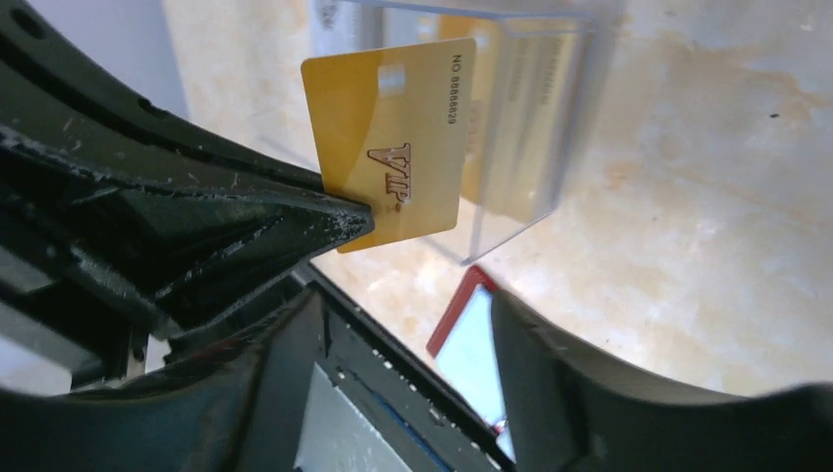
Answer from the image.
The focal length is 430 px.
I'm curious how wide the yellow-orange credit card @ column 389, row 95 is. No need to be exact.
2 in
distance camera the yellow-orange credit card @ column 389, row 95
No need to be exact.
5 in
